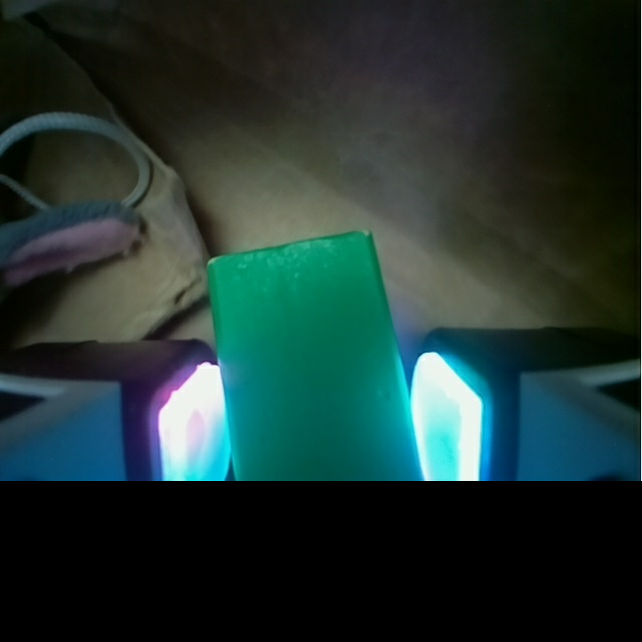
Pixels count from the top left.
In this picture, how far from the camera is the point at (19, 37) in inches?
about 3.3 inches
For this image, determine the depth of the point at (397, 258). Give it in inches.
about 2.7 inches
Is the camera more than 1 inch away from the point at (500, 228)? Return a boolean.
true
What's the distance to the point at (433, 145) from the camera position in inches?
about 2.4 inches
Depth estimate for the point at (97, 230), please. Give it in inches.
about 2.5 inches
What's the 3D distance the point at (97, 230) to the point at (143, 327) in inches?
about 0.9 inches
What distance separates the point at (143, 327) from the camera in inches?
about 2.7 inches
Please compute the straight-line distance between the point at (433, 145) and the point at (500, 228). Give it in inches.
about 0.8 inches
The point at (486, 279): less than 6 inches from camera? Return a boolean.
true
